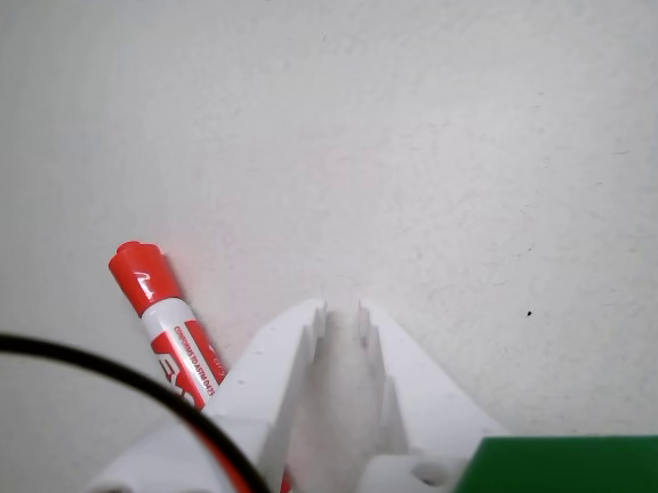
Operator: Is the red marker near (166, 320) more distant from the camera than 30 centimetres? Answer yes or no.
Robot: no
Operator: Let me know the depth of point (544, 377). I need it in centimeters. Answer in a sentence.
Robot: The distance between the lens and point (544, 377) is 11.4 centimetres.
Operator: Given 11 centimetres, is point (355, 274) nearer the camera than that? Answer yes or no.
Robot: no
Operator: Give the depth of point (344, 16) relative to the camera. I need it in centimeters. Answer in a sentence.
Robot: The range from the camera to point (344, 16) is 14.5 centimetres.
